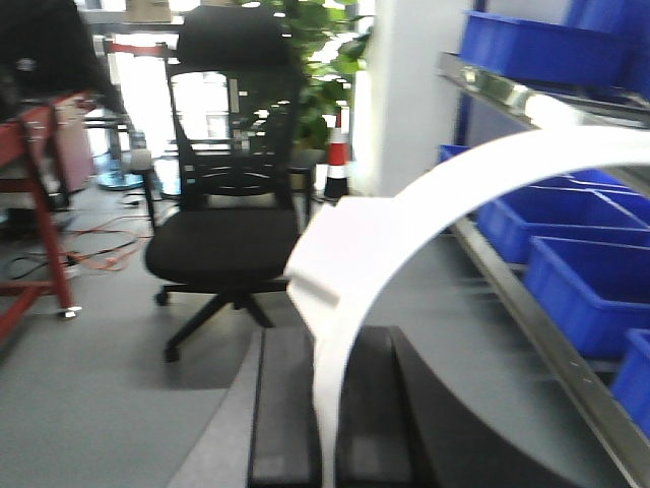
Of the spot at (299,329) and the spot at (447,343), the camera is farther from the spot at (447,343).
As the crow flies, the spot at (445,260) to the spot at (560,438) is 3 feet.
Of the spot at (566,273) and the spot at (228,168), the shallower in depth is the spot at (566,273).
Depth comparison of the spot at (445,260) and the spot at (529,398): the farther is the spot at (445,260).
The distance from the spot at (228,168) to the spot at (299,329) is 6 feet.
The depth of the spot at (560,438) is 5 feet.
